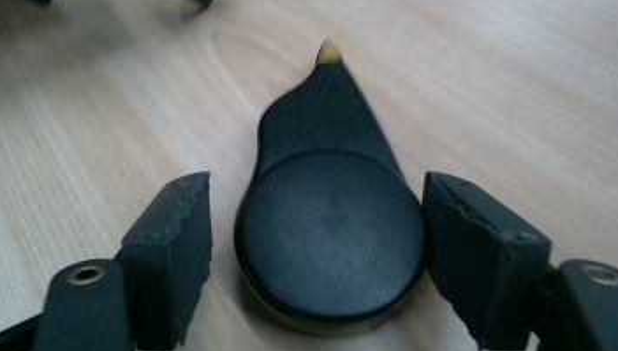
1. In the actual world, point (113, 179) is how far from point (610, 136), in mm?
166 millimeters or so.
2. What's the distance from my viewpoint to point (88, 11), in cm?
Roughly 17.1 centimeters.
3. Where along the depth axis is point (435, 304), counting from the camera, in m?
Roughly 0.103 meters.
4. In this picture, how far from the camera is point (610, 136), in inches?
The camera is 5.3 inches from point (610, 136).
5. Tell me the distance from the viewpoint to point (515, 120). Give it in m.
Approximately 0.137 meters.
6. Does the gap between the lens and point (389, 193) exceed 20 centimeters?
no
